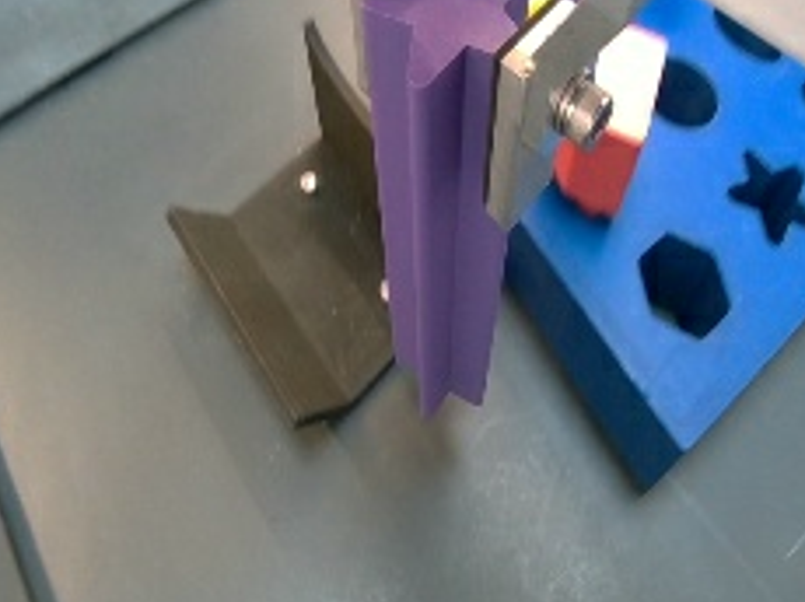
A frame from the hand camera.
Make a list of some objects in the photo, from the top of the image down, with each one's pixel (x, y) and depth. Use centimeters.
red block: [628, 68]; 24.5 cm
black metal bracket: [299, 267]; 31.1 cm

